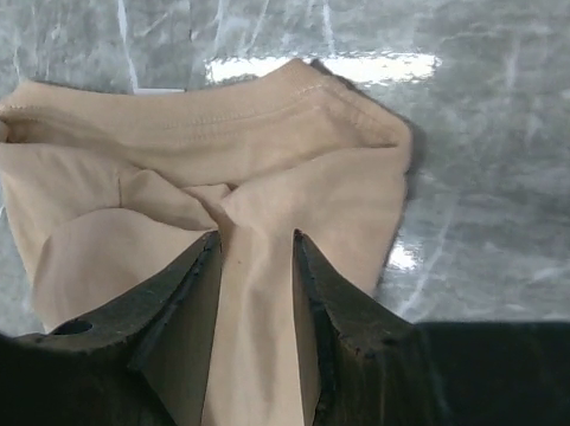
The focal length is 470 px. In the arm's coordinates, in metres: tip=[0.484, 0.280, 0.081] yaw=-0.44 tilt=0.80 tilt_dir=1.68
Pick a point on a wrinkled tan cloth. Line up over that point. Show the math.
Wrinkled tan cloth: at (115, 180)
Spot straight below the gripper: (312, 211)
Offset right in the picture ~ -0.114 m
Offset up in the picture ~ 0.001 m
Picture right, in the arm's axes = (cos(yaw), sin(yaw)) = (cos(-0.44), sin(-0.44)) = (0.905, -0.426)
Picture up, in the arm's axes = (-sin(yaw), cos(yaw)) = (0.426, 0.905)
Move = offset right * picture right + offset up * picture up = -0.114 * (0.905, -0.426) + 0.001 * (0.426, 0.905) = (-0.103, 0.049) m
Goal = tip + move = (0.484, 0.280) + (-0.103, 0.049) = (0.381, 0.329) m
Length of the move = sqrt((-0.103)**2 + 0.049**2) = 0.114 m
Lined up before the move (within 0.02 m)? 0.114 >= 0.02, so no
